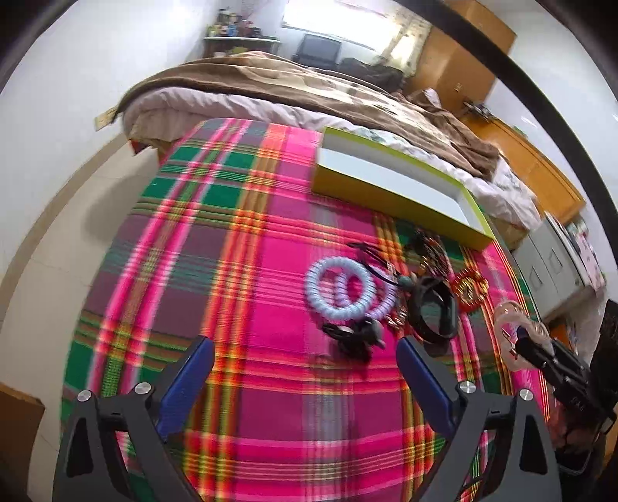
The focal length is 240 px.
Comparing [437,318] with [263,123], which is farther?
[263,123]

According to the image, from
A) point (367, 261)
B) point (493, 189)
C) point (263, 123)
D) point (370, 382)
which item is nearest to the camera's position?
point (370, 382)

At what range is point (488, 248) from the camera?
0.31 meters

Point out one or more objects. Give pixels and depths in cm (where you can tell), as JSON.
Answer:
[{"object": "grey charm", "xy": [355, 336], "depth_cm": 14.0}, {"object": "black bangle", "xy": [430, 309]}]

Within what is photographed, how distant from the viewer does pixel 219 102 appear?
19.71 inches

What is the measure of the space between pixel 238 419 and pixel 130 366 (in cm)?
7.7

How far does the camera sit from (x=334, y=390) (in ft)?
0.46

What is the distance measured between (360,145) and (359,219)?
0.17m

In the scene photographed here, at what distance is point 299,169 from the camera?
0.913ft

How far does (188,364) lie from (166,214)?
15.8 cm

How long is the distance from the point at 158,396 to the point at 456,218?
418mm

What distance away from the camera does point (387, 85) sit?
1.79 m

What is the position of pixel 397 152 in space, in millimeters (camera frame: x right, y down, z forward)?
(150, -195, 338)

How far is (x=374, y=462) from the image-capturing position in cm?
11.3

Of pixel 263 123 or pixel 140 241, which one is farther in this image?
pixel 263 123

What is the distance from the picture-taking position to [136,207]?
182mm

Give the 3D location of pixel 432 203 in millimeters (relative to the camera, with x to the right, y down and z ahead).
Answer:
(198, -104, 325)

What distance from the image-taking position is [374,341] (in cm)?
14.3
